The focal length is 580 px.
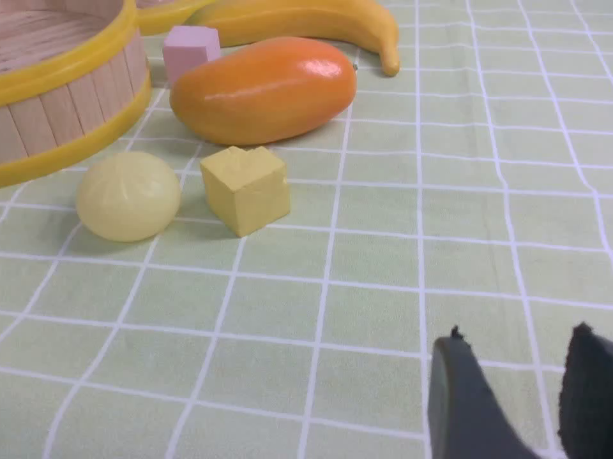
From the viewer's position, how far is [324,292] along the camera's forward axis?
0.966ft

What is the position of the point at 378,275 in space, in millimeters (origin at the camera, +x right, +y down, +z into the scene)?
(37, 24, 303)

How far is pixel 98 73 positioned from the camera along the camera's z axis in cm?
36.7

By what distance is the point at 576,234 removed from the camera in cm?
32.6

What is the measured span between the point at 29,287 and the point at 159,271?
6.7 centimetres

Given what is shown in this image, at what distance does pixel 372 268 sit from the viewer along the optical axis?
30.7 cm

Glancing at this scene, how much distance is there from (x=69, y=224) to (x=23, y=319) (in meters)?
0.071

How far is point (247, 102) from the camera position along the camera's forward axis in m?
0.365

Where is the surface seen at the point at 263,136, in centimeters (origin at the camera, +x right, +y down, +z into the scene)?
(-2.8, -6.1, 38.1)

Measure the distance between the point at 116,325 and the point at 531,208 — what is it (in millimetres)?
239

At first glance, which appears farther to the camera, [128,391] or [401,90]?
[401,90]

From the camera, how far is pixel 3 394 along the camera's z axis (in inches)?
9.84

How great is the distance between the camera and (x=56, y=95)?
1.140ft

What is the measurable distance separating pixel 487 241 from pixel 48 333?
0.232 m

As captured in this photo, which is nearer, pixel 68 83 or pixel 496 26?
pixel 68 83

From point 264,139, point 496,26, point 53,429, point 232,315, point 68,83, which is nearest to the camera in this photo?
point 53,429

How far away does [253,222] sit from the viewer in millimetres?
324

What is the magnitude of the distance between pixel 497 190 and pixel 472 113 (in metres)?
0.087

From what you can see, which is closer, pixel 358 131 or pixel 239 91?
pixel 239 91

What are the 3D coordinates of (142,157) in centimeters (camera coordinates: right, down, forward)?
(-9.0, -4.0, 31.3)

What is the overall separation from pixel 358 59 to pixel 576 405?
40.2cm

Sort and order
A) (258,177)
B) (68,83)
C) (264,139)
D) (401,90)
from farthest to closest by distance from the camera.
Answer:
(401,90) > (264,139) > (68,83) > (258,177)

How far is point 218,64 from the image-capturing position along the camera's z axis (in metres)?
0.373
